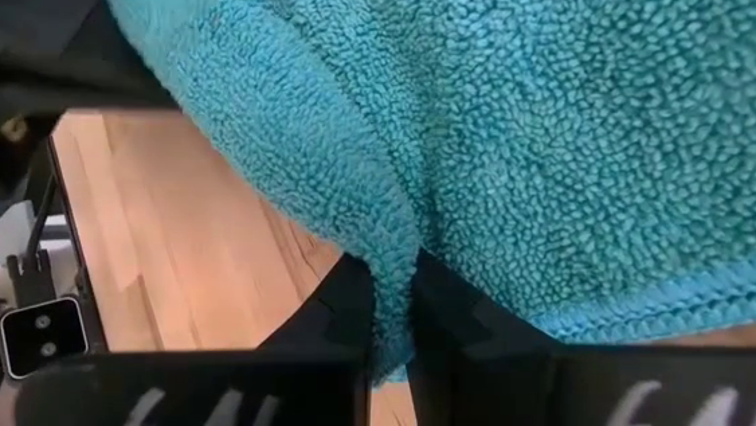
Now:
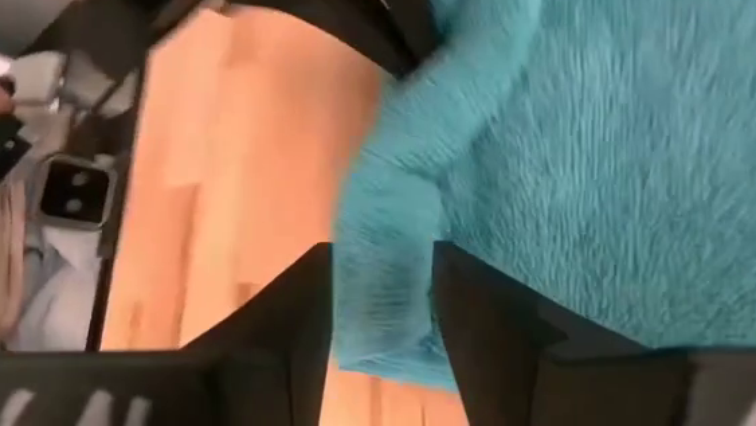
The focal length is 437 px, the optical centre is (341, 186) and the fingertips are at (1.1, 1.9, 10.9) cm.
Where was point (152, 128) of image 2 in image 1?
[89, 237]
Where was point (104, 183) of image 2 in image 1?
[72, 309]
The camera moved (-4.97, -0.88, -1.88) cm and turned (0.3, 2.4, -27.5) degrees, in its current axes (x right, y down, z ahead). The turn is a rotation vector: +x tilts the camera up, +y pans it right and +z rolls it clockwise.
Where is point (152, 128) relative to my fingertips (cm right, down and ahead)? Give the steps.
Match in image 1: (89, 237)
Lens distortion: small
With the camera's turn undone = (89, 237) rotated by (-0.3, -2.4, 27.5) degrees = (69, 111)
Parallax in x = 69 - 152 = -83 px
Pixels from centre = 69 - 341 = -272 px
Depth = (focal length * move right - pixels from centre * move ahead) / parallax = (437 * (-4.97) - (-272) * (-1.88)) / (-83) = (-2171.89 - 511.36) / (-83) = -2683.25 / (-83) = 32.3 cm
Right of the camera = (x - centre x) * depth / focal length = (152 - 341) * 32.3 / 437 = -14.0 cm
Down from the camera = (y - centre y) * depth / focal length = (128 - 186) * 32.3 / 437 = -4.3 cm
Offset = (right, down, depth) - fingertips = (-14.0, -4.3, 32.3) - (1.1, 1.9, 10.9) = (-15.1, -6.2, 21.4) cm
Would the fingertips close on that exact spot? no
